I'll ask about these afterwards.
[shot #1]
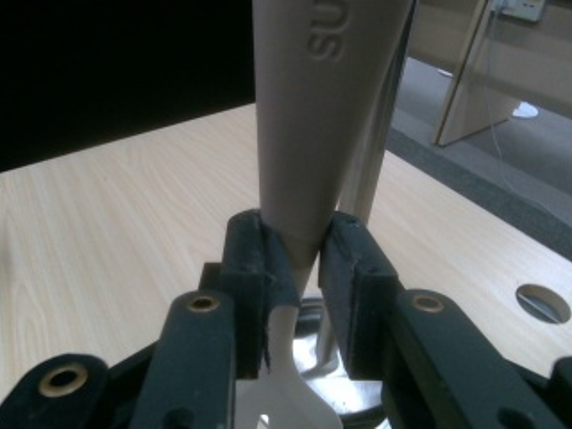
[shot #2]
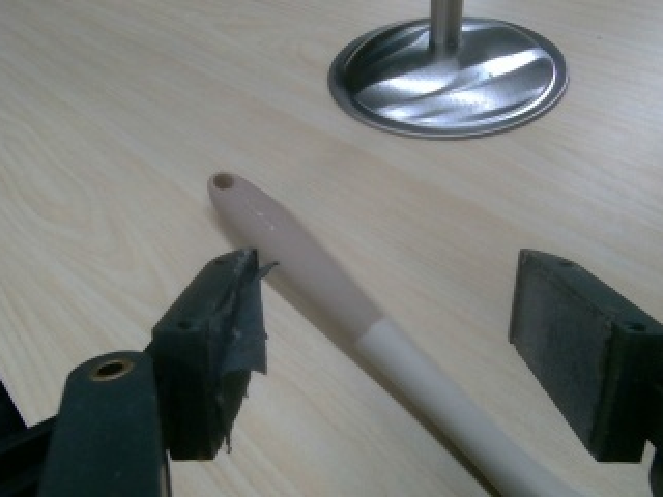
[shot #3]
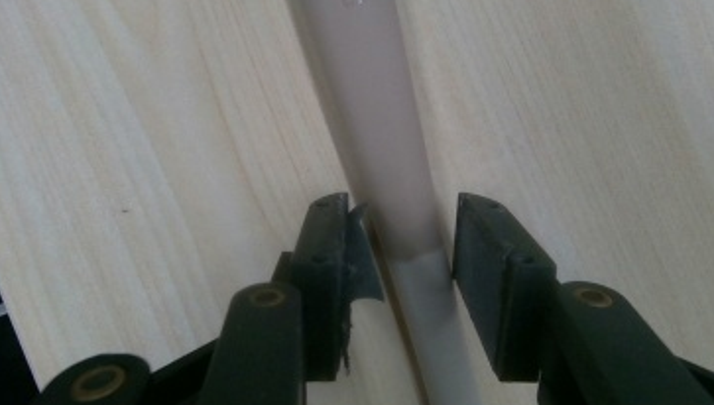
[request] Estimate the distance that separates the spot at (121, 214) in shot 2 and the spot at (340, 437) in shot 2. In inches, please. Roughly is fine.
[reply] 6
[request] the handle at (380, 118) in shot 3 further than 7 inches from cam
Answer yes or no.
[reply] No
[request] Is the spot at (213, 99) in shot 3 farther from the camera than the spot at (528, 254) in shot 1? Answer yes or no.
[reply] No
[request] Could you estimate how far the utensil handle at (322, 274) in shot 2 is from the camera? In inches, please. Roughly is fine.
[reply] 7
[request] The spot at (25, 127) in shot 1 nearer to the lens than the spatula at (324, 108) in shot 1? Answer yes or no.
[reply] No
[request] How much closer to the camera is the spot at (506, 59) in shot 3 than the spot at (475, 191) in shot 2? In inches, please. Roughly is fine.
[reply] 4
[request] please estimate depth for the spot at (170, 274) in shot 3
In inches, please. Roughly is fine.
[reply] 5
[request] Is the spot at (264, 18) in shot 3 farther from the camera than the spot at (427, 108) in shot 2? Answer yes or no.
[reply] No
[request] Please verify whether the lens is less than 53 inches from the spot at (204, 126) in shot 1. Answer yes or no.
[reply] Yes
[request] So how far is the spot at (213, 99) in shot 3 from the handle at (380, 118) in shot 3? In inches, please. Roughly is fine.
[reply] 2
